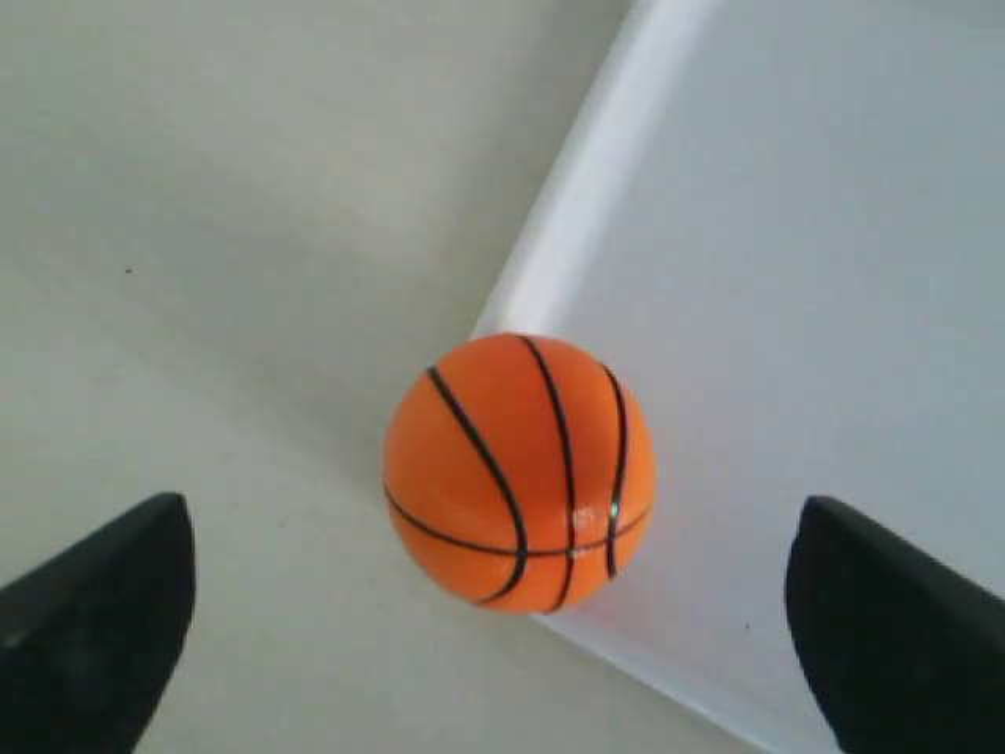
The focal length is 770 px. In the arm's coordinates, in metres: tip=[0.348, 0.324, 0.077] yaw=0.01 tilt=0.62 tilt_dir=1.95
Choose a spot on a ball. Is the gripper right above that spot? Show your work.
Ball: at (518, 473)
Spot straight below the gripper: (526, 546)
Offset right in the picture ≈ -0.001 m
Offset up in the picture ≈ 0.013 m
Picture right, in the arm's axes = (cos(yaw), sin(yaw)) = (cos(0.01), sin(0.01)) = (1.000, 0.010)
Picture up, in the arm's axes = (-sin(yaw), cos(yaw)) = (-0.010, 1.000)
Move = offset right × picture right + offset up × picture up = -0.001 × (1.000, 0.010) + 0.013 × (-0.010, 1.000) = (-0.001, 0.013) m
Goal = tip + move = (0.348, 0.324) + (-0.001, 0.013) = (0.347, 0.337) m
Length of the move = √((-0.001)² + 0.013²) = 0.013 m
Lined up (within 0.02 m)? 0.013 < 0.02, so yes
